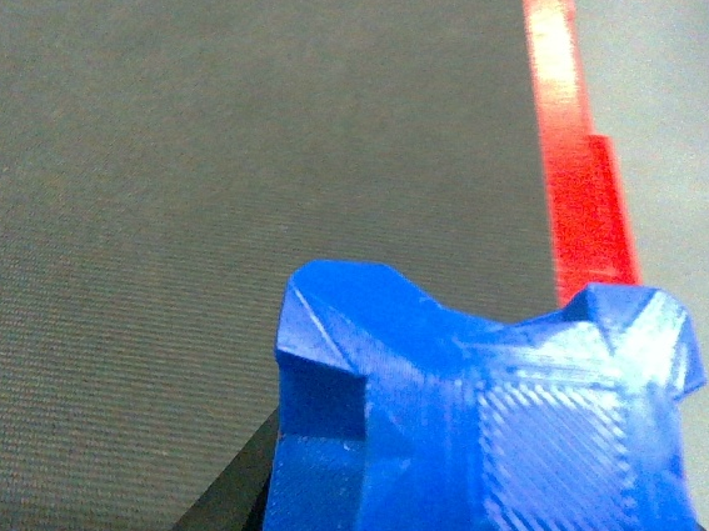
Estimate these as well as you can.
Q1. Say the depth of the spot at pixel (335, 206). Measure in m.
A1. Approx. 0.242 m.

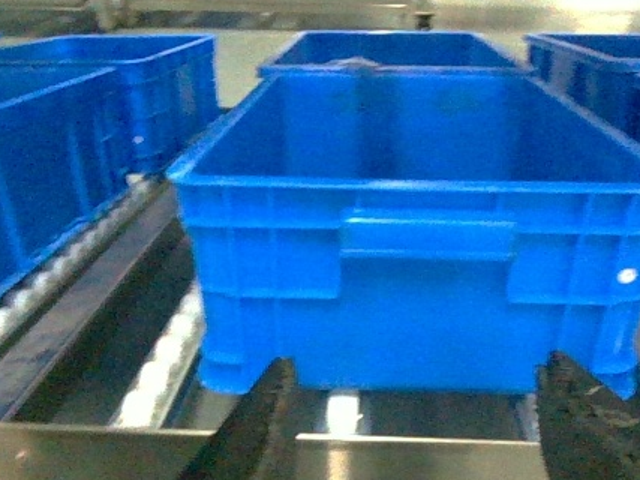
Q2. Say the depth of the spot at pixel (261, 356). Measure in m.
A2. Approx. 0.417 m.

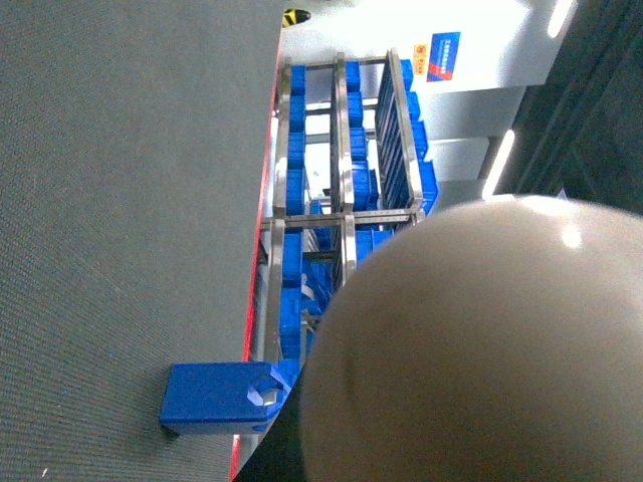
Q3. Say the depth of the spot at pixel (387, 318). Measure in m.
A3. Approx. 0.079 m.

